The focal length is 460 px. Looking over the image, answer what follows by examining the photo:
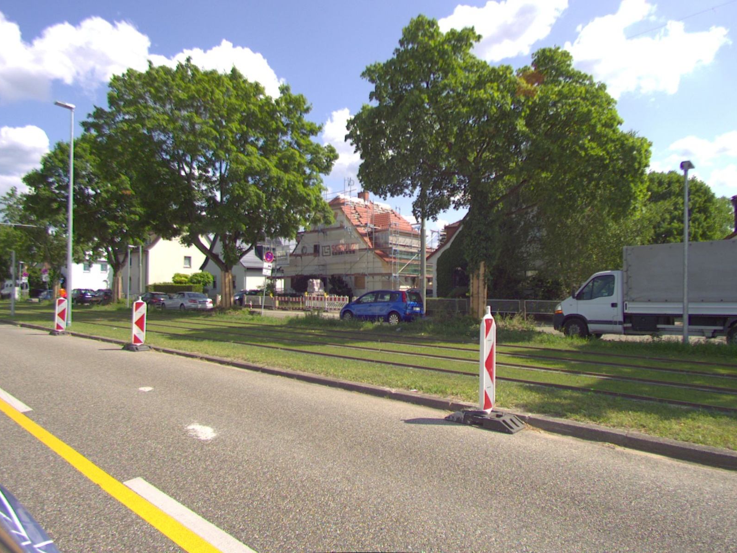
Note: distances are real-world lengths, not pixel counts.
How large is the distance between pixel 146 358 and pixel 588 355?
9988 mm

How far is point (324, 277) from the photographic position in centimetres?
4027

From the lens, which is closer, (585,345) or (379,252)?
(585,345)

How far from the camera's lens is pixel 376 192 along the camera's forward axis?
1852 cm

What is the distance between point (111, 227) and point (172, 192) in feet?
44.1

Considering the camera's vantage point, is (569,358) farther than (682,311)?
No

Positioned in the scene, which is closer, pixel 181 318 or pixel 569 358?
pixel 569 358

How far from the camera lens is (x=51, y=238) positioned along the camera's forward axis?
52.2 metres

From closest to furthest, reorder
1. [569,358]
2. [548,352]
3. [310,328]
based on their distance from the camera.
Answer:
1. [569,358]
2. [548,352]
3. [310,328]

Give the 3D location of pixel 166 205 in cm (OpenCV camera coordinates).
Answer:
(-1137, -390, 2590)

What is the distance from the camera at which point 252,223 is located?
29.0 meters

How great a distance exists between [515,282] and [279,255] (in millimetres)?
25435

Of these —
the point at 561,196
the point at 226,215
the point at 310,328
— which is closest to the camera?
the point at 561,196

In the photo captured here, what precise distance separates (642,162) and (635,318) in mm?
4381

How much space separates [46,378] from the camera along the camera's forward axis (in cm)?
752

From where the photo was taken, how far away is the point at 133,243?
3696 cm

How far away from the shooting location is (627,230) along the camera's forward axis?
2103 centimetres

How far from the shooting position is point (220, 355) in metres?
9.99

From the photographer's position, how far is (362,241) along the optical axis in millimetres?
38638

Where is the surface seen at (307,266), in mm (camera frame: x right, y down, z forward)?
(-5722, -971, 43226)

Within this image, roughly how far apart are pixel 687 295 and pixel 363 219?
31.9 m

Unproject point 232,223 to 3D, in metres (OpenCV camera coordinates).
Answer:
(-7.11, -2.70, 24.14)

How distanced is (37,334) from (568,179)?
1886 cm
